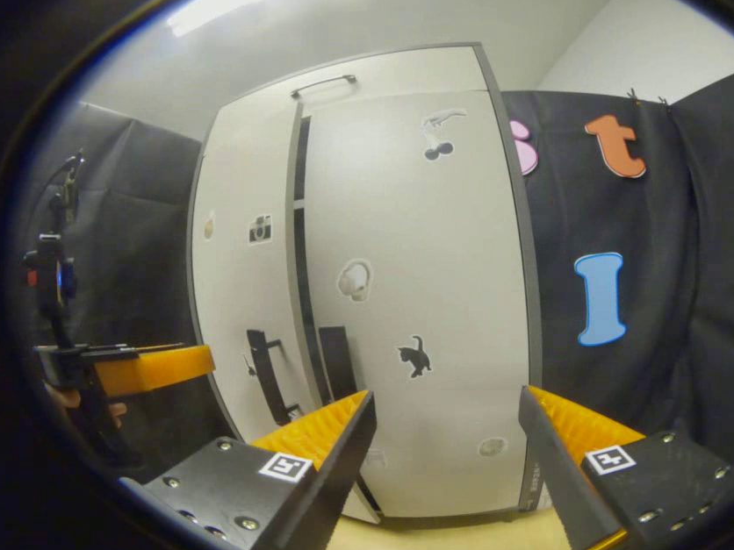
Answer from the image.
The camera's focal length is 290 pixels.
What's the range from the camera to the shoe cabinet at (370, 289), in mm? It's about 343 mm away.
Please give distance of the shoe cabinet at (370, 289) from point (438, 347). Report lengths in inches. 4.5 in or so.
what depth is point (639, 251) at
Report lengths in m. Close to 0.509 m.
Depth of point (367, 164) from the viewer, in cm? 35.0 cm or so.
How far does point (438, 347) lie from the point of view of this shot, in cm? That's 31.5 cm.
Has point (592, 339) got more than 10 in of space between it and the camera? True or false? True
